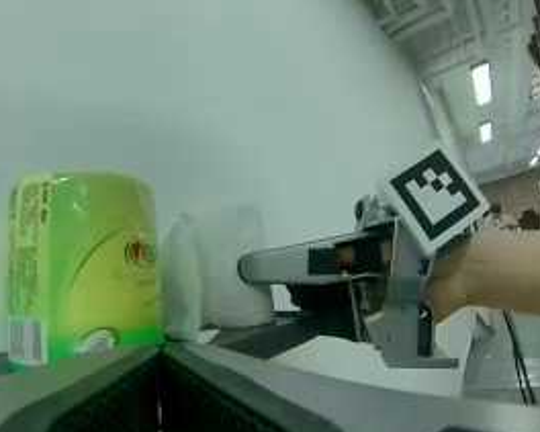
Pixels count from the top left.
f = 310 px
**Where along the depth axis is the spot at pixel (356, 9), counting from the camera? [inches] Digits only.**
57.7

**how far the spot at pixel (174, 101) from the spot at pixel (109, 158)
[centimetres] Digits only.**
11.4

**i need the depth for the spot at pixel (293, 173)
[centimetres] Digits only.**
47.2

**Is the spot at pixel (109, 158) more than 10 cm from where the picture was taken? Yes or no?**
Yes

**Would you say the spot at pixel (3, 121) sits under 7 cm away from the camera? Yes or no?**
No

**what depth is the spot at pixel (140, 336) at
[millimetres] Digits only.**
139

